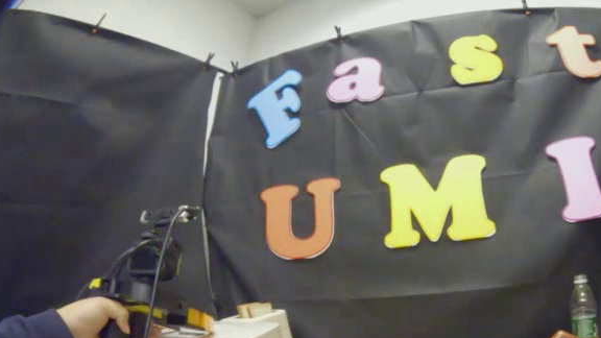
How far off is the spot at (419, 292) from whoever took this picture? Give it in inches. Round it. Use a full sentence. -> In camera coordinates, the spot at (419, 292) has a depth of 36 in.
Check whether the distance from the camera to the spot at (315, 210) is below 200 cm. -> Yep
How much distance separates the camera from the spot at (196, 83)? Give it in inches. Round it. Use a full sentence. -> The range from the camera to the spot at (196, 83) is 56 in.
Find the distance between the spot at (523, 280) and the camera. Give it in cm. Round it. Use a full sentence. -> The estimated depth of the spot at (523, 280) from the camera is 75 cm.
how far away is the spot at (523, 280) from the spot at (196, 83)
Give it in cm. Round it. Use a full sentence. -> A straight line from the spot at (196, 83) to the spot at (523, 280) would be 153 cm long.
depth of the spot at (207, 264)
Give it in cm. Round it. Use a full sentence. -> The z-distance from the camera to the spot at (207, 264) is 130 cm.
